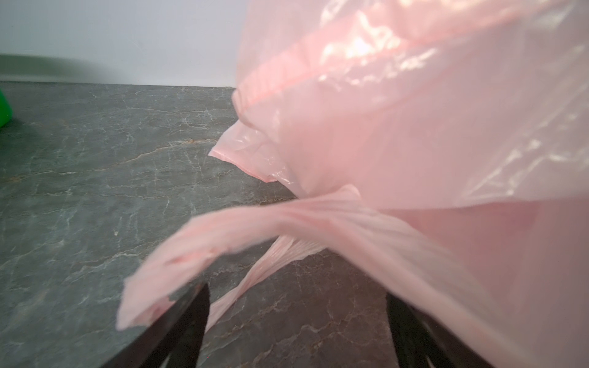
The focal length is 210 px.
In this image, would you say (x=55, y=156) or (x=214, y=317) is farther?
(x=55, y=156)

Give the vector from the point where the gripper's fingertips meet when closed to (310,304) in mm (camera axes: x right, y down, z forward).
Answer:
(11, 40, 65)

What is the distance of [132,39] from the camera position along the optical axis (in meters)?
0.33

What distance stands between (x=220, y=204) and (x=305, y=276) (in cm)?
10.7

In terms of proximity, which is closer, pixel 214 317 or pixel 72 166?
pixel 214 317

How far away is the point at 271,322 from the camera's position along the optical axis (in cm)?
14.9

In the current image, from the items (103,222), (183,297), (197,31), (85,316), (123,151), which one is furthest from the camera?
(197,31)

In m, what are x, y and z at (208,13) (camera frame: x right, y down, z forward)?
(-0.139, -0.243, 0.324)

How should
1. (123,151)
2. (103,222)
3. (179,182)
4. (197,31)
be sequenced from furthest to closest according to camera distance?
1. (197,31)
2. (123,151)
3. (179,182)
4. (103,222)

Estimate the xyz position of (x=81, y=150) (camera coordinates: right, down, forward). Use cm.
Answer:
(-25.1, -3.1, 24.0)

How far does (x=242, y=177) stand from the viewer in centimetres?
23.7

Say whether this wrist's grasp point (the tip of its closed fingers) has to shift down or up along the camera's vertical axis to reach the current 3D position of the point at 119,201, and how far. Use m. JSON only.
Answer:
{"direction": "up", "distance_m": 0.030}

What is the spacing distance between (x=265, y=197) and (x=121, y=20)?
0.35 meters

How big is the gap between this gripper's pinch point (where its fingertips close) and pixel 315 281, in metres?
0.08

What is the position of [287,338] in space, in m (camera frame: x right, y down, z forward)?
(-0.006, 0.104, 0.144)

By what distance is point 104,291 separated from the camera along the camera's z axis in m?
0.15

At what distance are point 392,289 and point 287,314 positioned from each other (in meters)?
0.10

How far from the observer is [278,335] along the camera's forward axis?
0.474 feet

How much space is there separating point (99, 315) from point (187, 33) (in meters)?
0.37

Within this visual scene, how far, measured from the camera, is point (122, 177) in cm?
22.1

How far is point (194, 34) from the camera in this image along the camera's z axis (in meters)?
0.34

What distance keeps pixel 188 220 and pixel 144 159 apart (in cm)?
10.6

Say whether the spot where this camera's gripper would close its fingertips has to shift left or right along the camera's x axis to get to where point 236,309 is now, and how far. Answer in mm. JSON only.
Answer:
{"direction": "left", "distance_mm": 45}

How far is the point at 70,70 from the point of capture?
1.114ft

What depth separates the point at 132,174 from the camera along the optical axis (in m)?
0.23

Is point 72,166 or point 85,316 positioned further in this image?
point 72,166

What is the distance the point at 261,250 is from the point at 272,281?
27 mm
